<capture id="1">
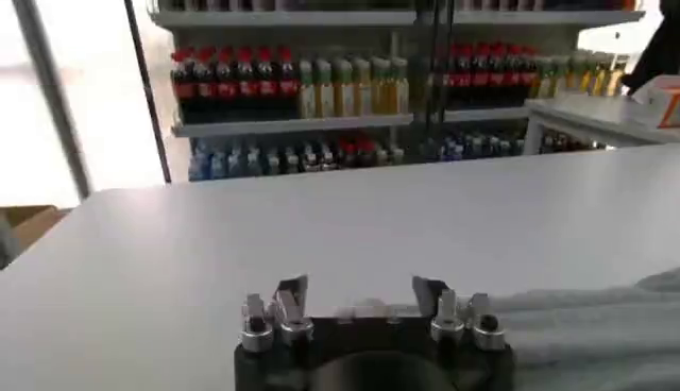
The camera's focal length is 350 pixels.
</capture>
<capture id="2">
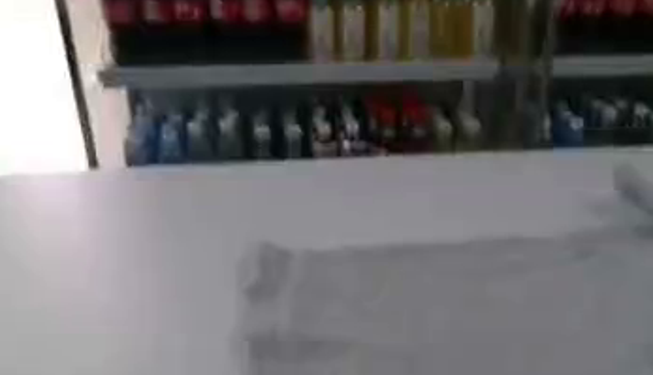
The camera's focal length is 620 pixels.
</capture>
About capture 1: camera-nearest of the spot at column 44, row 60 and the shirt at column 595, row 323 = the shirt at column 595, row 323
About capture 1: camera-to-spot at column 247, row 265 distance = 0.36 meters
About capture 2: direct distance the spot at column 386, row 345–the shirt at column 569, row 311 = 0.14 meters
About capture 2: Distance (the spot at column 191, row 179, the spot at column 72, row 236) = 0.15 meters
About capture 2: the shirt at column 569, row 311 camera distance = 0.44 meters
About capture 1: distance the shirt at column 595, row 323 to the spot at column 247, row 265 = 0.31 meters
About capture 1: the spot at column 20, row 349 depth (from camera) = 0.26 meters
